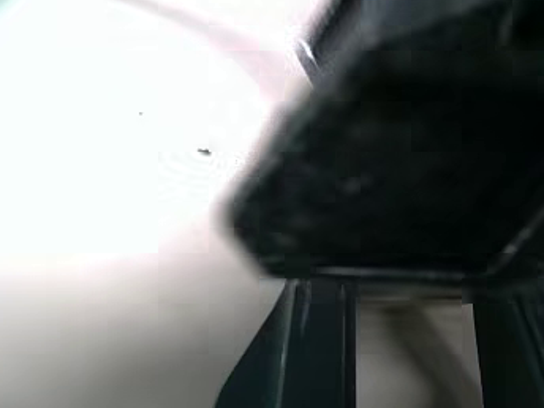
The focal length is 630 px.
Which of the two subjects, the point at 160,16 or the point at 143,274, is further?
the point at 160,16

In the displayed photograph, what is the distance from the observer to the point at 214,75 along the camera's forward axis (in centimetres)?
15.8

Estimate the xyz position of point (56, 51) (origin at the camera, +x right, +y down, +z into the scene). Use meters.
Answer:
(-0.054, -0.039, 0.170)

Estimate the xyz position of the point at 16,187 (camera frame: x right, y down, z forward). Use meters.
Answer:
(-0.051, -0.003, 0.135)

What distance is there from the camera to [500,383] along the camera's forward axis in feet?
0.244

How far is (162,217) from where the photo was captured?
0.412ft

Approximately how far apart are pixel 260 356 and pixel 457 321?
0.043m

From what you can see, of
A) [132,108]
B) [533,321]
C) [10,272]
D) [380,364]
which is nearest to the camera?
[533,321]

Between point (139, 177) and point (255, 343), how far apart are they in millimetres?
70

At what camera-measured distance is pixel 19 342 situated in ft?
0.354

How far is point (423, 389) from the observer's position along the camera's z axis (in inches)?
3.64

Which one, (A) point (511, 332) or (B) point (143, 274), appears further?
(B) point (143, 274)

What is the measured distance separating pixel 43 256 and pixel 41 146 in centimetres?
3.2

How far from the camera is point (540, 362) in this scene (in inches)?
2.45

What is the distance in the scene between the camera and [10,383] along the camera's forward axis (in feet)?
0.336

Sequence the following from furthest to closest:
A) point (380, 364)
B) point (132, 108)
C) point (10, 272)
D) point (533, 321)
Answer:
point (132, 108) > point (10, 272) > point (380, 364) > point (533, 321)

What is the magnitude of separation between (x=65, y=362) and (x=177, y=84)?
7.6cm

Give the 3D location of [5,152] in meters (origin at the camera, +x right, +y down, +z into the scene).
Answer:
(-0.056, -0.011, 0.143)

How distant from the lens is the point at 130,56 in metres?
0.166

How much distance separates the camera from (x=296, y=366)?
67 millimetres
